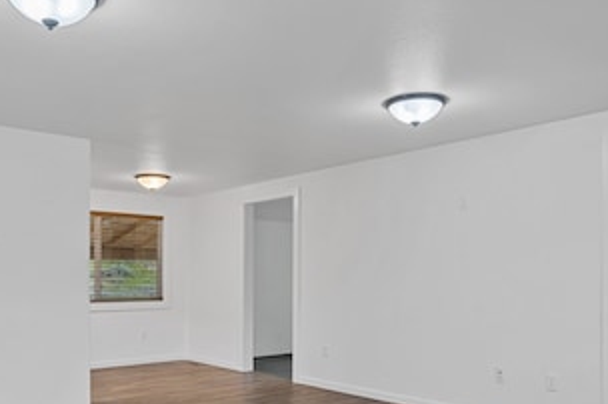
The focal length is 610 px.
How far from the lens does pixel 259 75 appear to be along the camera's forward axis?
12.0 feet

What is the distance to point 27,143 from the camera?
196 inches

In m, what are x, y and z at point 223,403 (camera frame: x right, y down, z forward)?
(-0.80, 1.98, 5.77)

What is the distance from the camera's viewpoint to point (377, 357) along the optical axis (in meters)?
6.03

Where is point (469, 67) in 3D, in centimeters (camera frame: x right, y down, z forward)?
(92, -74, 359)

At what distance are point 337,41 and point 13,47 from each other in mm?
1676

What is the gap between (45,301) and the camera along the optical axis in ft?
16.1

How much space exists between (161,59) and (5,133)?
217 centimetres

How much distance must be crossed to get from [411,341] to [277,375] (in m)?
2.42

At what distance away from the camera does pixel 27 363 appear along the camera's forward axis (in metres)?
4.76

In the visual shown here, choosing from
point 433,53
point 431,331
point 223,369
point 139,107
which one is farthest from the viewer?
point 223,369

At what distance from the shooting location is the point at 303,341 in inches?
272

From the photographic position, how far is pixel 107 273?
829 cm

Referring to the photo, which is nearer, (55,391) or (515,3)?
(515,3)

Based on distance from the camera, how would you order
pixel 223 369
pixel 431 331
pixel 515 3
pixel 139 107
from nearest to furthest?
1. pixel 515 3
2. pixel 139 107
3. pixel 431 331
4. pixel 223 369

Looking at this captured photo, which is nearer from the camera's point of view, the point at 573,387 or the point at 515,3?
the point at 515,3

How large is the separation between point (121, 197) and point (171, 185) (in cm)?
99

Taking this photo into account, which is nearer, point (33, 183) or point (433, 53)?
point (433, 53)

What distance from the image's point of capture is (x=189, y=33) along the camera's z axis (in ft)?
10.1

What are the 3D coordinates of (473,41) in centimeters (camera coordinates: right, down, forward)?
(84, -79, 322)

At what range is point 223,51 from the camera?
330 cm

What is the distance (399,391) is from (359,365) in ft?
1.88

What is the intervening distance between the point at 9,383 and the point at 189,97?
2.71m
